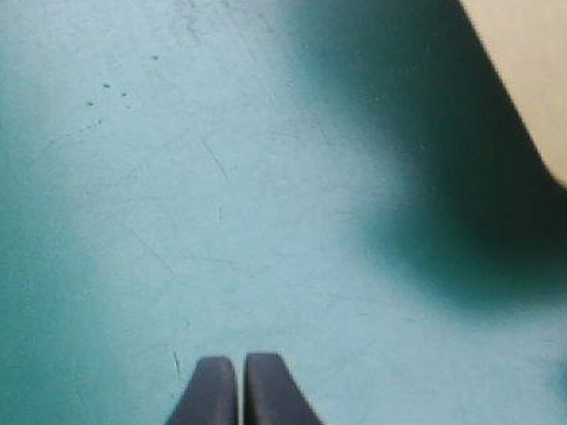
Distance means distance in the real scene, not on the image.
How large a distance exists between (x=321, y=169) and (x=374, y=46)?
0.086 metres

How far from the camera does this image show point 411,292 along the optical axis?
28.9 cm

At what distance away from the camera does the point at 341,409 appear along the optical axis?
259 millimetres

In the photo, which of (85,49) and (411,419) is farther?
(85,49)

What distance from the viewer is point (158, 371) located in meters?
0.262

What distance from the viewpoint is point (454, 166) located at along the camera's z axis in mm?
327

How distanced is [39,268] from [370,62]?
191 mm

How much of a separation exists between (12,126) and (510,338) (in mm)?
235

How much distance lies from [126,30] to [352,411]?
0.735 ft

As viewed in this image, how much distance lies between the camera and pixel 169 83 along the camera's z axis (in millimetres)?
345

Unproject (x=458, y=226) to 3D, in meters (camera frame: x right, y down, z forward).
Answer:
(0.074, 0.006, 0.309)

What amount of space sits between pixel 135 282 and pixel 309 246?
0.242ft

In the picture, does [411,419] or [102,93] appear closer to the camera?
[411,419]

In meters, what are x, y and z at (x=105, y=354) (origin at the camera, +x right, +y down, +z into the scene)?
(-0.068, 0.054, 0.265)

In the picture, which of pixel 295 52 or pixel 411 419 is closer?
pixel 411 419

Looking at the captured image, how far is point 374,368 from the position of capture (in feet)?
0.883

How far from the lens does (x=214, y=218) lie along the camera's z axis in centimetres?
30.2

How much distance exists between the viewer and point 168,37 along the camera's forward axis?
14.31 inches

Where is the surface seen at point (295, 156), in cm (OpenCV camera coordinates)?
(0.5, -2.6, 32.4)

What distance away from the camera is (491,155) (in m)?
0.333

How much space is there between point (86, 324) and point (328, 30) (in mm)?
199
